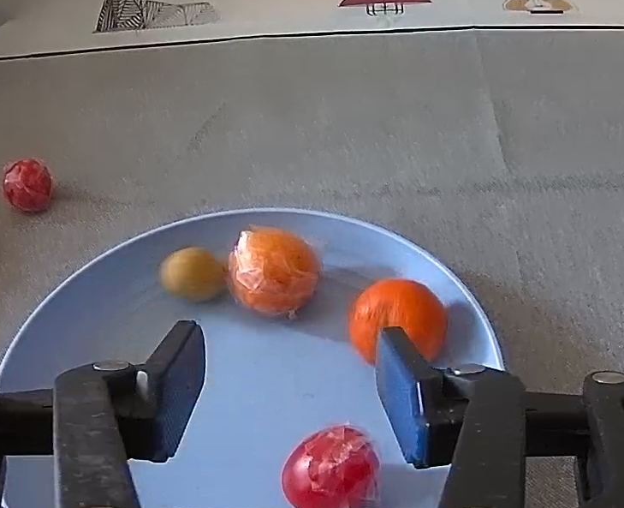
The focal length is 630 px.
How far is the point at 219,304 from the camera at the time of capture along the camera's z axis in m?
0.293

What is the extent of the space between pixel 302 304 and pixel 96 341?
0.093 m

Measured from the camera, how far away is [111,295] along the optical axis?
11.19 inches

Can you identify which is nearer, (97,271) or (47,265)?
(97,271)

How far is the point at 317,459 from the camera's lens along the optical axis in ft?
0.672

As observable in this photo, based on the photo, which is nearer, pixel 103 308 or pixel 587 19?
pixel 103 308

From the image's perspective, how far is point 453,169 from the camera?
356 millimetres

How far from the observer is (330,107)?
416mm

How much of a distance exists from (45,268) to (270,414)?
159 mm

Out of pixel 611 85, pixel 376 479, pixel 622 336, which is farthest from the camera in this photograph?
pixel 611 85

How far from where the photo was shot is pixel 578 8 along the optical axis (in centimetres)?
48.6

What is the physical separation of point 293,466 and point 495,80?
31.2 cm

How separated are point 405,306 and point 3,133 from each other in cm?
34.2

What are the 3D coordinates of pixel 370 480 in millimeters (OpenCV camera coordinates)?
(19, 75, 202)

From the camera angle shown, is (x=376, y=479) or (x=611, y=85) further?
(x=611, y=85)

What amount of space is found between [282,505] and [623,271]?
0.626 ft

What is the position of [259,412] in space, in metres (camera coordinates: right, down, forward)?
(-0.020, 0.063, 0.249)

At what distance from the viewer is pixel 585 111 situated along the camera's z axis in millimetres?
384

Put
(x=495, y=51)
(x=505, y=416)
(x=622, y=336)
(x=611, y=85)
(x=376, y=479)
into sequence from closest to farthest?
(x=505, y=416) → (x=376, y=479) → (x=622, y=336) → (x=611, y=85) → (x=495, y=51)

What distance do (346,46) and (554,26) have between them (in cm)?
17.2

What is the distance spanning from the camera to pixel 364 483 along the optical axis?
201 mm

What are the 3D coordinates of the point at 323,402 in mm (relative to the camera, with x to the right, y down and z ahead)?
(5, 59, 251)

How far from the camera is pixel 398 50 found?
466 millimetres
